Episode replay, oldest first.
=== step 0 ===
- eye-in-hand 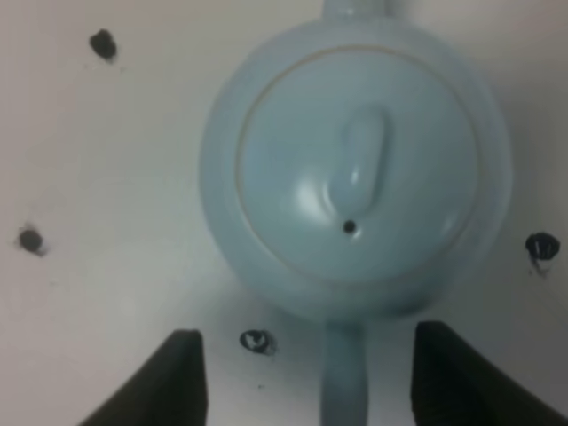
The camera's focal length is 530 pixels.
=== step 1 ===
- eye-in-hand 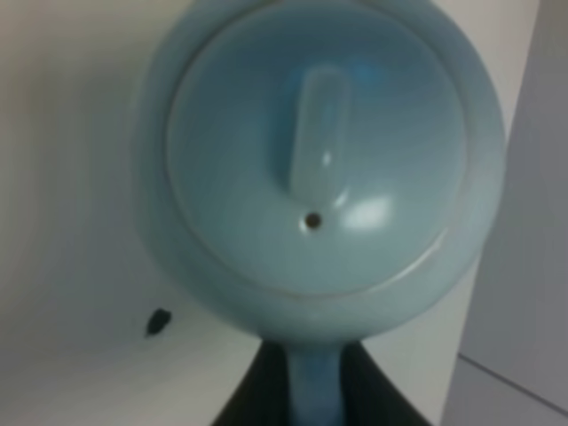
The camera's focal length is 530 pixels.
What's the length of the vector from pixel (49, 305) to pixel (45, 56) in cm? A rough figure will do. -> 8 cm
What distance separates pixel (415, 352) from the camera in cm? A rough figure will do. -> 32 cm
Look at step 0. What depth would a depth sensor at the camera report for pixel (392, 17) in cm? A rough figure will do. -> 18 cm
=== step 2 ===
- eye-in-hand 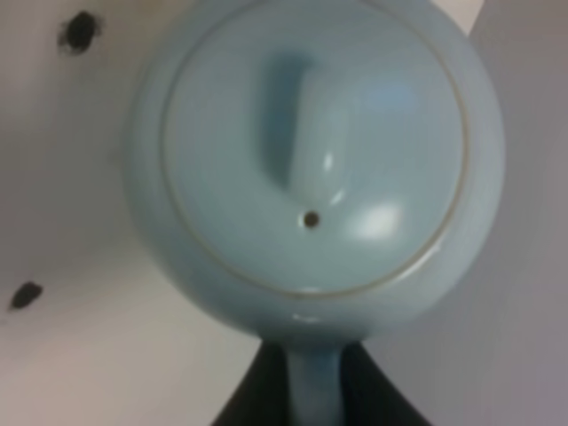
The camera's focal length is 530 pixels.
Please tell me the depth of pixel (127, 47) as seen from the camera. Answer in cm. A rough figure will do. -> 16 cm
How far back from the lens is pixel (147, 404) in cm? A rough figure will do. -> 26 cm
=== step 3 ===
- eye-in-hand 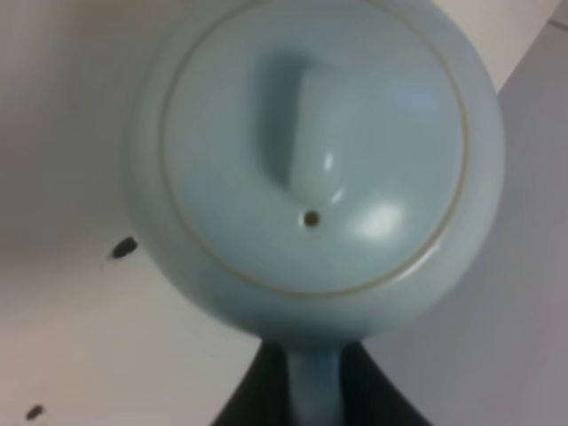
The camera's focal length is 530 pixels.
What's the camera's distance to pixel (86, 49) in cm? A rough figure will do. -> 16 cm
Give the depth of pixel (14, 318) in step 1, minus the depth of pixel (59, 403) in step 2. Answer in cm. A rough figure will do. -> 8 cm
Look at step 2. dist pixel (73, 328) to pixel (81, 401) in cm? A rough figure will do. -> 11 cm
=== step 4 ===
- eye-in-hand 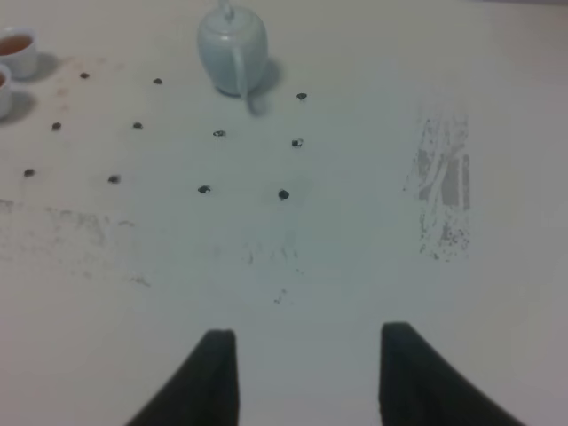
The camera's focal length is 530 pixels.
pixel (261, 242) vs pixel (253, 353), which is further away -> pixel (261, 242)
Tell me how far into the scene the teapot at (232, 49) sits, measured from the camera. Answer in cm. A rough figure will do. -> 50 cm
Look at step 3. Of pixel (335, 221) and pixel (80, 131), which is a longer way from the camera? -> pixel (80, 131)
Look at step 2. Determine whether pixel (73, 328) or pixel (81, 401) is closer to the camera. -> pixel (81, 401)
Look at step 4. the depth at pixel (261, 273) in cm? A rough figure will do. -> 42 cm
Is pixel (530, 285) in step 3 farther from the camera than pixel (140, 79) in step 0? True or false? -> true
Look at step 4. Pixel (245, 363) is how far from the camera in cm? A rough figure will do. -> 38 cm
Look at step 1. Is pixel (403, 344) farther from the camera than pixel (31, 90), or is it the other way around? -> pixel (403, 344)
